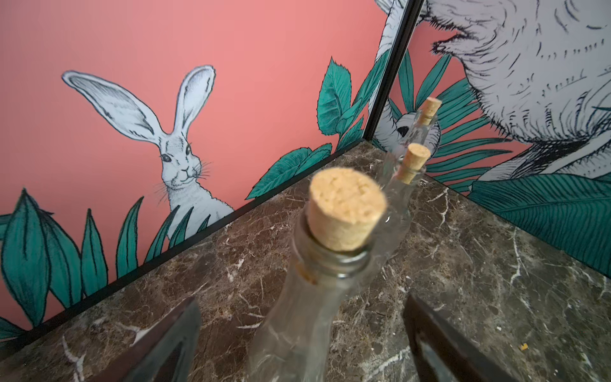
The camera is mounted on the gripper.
Please tell me the depth of the spot at column 94, row 146 as seen from the camera.
26.2 cm

How far away does the spot at column 114, row 161 sit from the point where this was shot?
28.5 cm

Can you tell if the spot at column 488, row 134 is more than 110 cm away from the camera? True or false?
false

Please give distance of the spot at column 488, row 134 from the spot at column 547, row 202.
21.5 cm

Find the distance between the spot at column 151, row 261 and the camera.
39.7 cm

Distance from camera to the spot at column 205, row 353: does it exceed 15 cm? True or false?
true

